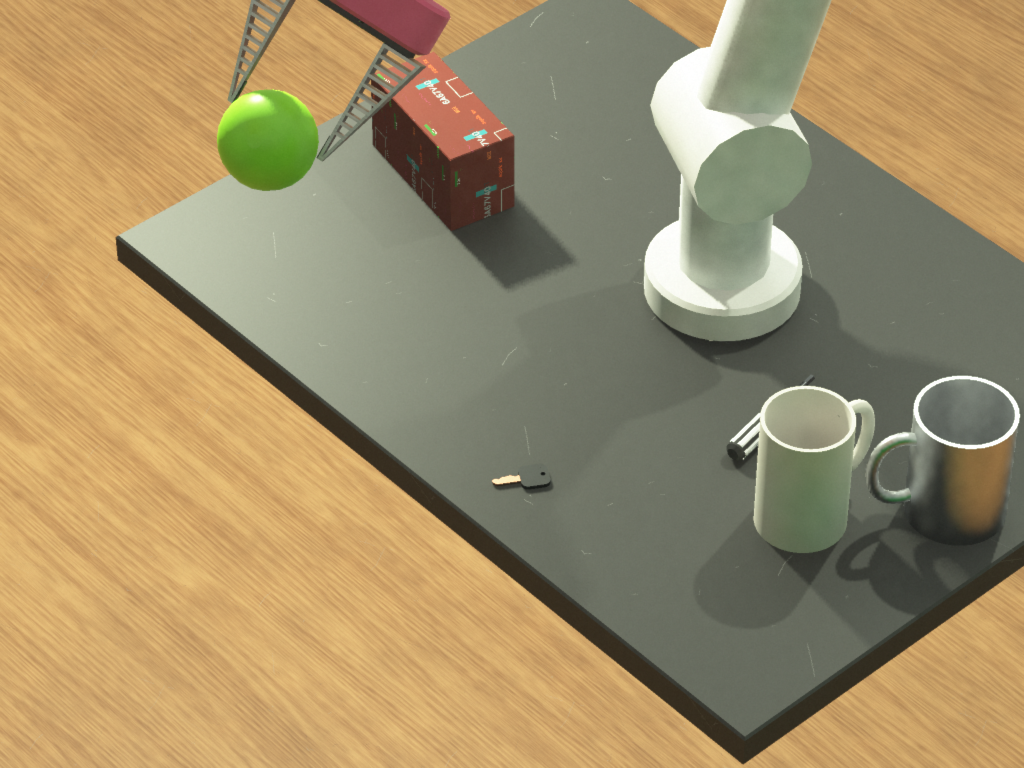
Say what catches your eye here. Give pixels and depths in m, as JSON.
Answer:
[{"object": "mug", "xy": [807, 466], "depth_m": 2.773}, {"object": "key", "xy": [527, 477], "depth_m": 2.890}]

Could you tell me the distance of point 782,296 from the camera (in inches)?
118.14

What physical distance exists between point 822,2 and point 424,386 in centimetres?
44.6

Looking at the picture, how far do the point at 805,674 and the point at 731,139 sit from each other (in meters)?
0.43

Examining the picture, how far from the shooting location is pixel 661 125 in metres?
2.95

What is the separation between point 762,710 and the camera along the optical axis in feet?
8.92

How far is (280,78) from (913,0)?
83.4 centimetres

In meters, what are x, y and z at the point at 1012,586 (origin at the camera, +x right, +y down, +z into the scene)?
(0.548, 0.222, 4.068)

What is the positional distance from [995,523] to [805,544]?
147mm

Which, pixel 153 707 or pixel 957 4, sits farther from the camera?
pixel 957 4

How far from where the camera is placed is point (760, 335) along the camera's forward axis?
9.873 ft

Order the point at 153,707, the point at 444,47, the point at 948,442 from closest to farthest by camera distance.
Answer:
the point at 948,442 < the point at 153,707 < the point at 444,47

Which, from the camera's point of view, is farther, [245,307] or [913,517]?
[245,307]

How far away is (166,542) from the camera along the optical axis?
161.97 inches

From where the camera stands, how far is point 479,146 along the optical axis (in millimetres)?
3068

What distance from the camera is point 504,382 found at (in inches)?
117.09

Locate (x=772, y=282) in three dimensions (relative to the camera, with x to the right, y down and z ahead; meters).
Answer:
(0.211, -0.082, 3.010)

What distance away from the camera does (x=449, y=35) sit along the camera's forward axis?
4.78 meters
